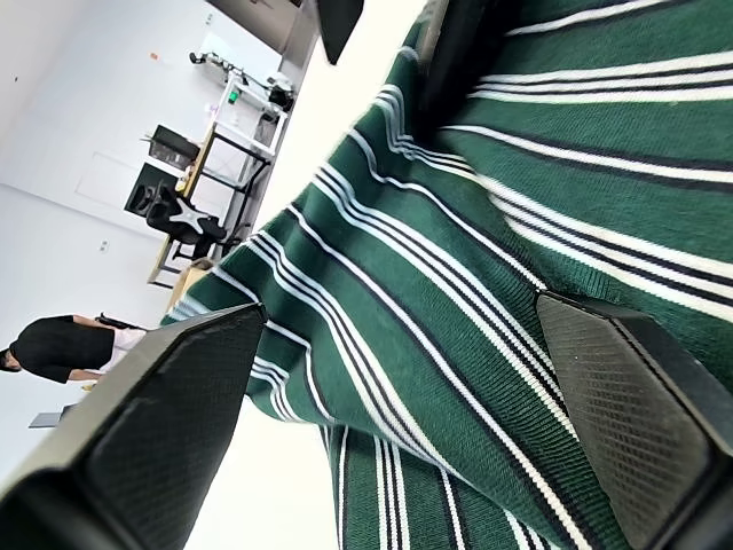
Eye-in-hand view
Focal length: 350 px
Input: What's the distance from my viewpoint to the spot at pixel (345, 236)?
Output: 0.160 meters
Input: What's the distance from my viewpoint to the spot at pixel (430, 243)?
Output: 0.127 meters
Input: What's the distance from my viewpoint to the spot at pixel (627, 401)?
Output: 0.063 meters
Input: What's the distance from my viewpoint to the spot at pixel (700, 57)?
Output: 0.085 meters
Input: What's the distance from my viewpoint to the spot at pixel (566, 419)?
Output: 0.087 meters
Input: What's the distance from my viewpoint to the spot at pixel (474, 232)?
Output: 0.119 meters
